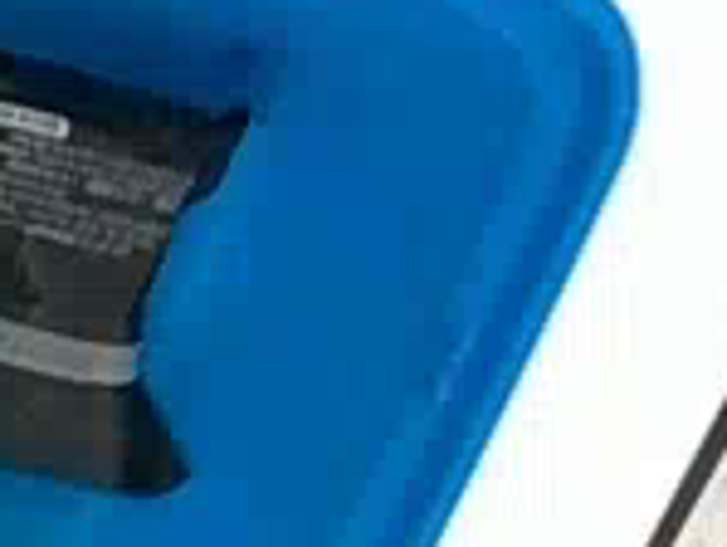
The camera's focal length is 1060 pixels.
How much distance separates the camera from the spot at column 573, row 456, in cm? 34.1 centimetres
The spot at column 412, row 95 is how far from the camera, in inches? 8.3 inches
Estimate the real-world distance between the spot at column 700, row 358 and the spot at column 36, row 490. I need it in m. 0.219 metres
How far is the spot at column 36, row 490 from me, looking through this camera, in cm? 24.1 centimetres
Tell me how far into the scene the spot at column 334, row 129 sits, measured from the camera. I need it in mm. 221 millimetres
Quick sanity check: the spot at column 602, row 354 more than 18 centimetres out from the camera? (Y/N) Y
